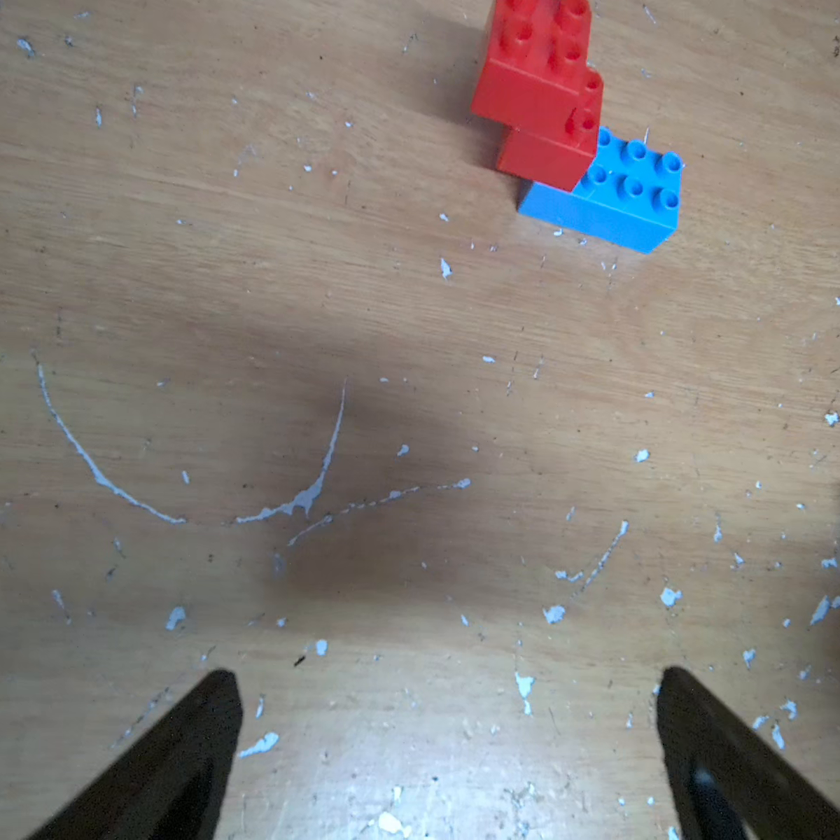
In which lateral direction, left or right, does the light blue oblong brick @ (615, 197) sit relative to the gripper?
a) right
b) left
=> a
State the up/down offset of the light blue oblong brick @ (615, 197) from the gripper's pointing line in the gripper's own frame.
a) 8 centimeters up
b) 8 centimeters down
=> a
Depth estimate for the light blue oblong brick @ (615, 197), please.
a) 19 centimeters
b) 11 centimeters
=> a
